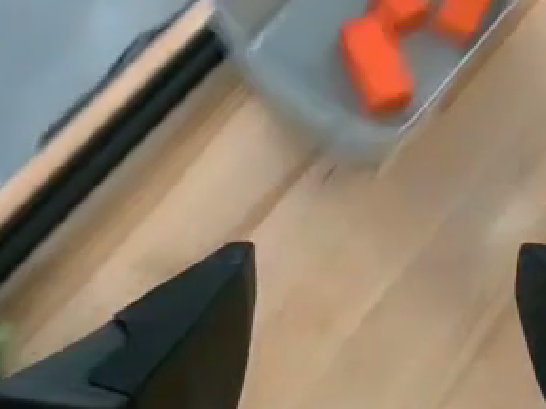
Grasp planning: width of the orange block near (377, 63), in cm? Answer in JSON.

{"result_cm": 3.5}

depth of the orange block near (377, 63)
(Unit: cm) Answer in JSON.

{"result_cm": 39.1}

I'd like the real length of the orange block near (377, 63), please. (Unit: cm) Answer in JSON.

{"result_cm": 6.6}

